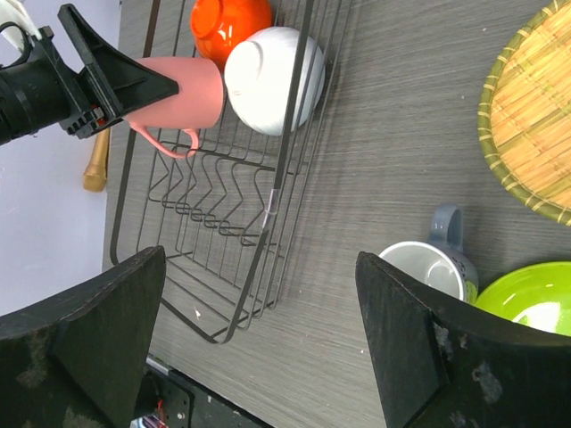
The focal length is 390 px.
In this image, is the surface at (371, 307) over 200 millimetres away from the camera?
no

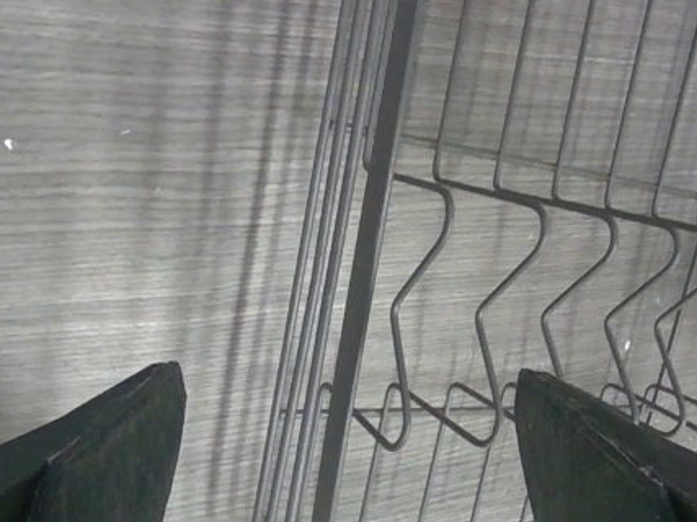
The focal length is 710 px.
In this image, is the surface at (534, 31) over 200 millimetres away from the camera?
yes

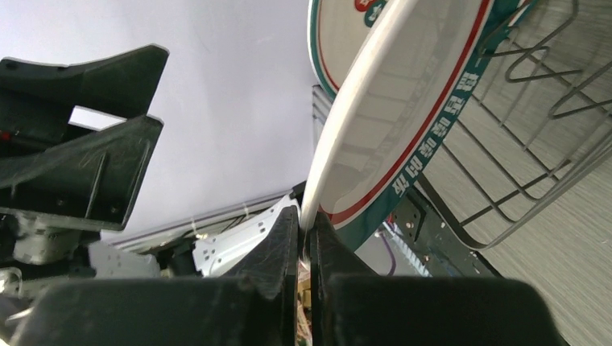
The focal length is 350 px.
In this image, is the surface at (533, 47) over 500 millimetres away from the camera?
no

